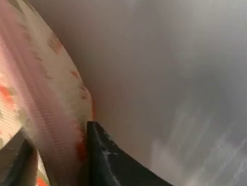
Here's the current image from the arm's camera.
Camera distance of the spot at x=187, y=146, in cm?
14 cm
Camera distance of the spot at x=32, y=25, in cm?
11 cm
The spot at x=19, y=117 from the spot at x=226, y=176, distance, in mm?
79 mm
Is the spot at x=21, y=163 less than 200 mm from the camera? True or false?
true
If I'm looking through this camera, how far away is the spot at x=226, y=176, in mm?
131 mm
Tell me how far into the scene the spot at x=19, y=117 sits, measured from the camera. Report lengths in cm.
11 cm
